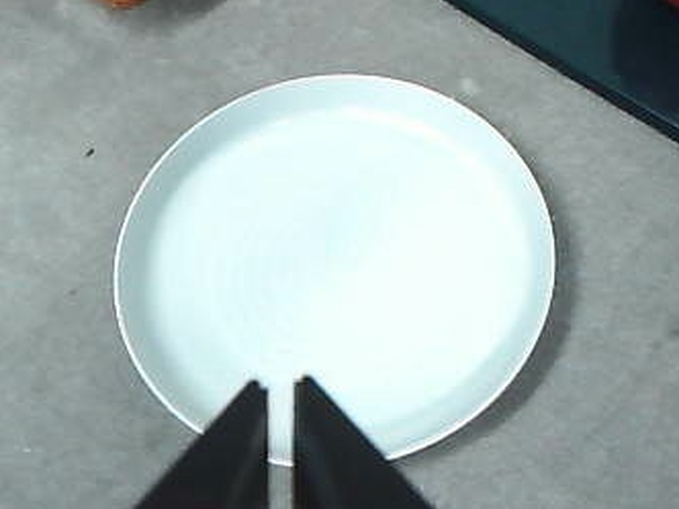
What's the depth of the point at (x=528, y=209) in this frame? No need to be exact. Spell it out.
Forty centimetres
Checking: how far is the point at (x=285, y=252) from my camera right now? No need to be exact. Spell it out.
Forty-one centimetres
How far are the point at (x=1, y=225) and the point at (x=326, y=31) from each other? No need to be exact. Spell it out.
Nineteen centimetres
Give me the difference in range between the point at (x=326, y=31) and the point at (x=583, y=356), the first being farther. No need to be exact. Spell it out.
Nine centimetres
